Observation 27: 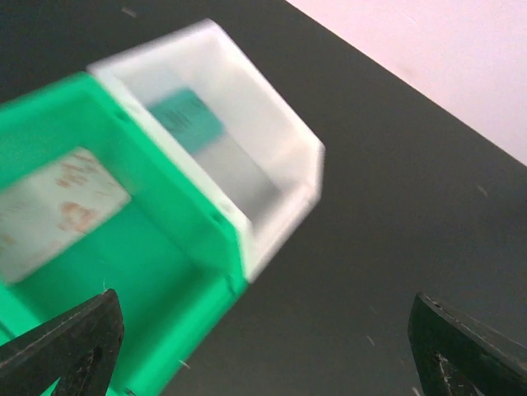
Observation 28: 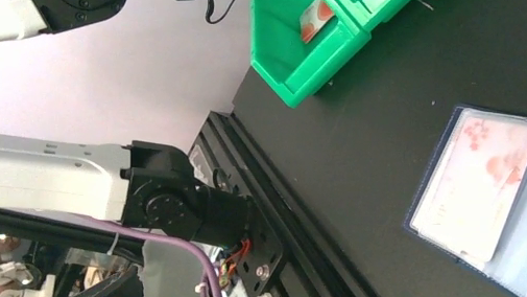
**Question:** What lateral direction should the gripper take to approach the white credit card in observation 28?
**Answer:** right

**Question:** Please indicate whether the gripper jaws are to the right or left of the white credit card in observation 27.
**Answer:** right

